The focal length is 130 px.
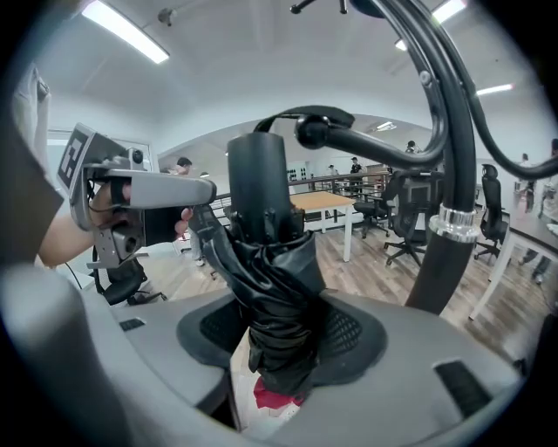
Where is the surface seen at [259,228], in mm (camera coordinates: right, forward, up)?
(-12, 78, -4)

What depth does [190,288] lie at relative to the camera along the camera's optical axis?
56.63 inches

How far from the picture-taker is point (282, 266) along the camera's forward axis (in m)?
0.070

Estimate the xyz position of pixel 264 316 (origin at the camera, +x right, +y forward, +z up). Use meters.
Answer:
(-0.010, 0.075, -0.062)

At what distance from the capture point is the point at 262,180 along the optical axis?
73 mm

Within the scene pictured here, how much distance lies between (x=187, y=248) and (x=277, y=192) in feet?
10.973

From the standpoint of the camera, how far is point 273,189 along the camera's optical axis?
7.6 centimetres

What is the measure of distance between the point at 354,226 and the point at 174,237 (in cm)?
275.4

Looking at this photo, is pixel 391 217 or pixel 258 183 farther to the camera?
pixel 391 217

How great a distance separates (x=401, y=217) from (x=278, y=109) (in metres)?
2.447

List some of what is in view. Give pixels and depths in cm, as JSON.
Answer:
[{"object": "folded black fabric umbrella", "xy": [276, 289], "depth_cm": 7.1}]

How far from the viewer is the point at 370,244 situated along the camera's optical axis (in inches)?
68.56

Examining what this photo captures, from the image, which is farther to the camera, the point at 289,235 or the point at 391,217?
the point at 391,217

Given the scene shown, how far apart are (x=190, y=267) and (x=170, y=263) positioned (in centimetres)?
71.9

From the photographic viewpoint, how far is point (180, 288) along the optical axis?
143.9 cm

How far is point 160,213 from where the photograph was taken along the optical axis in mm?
122

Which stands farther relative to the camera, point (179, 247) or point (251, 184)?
point (179, 247)

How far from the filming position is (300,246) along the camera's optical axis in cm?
7.9
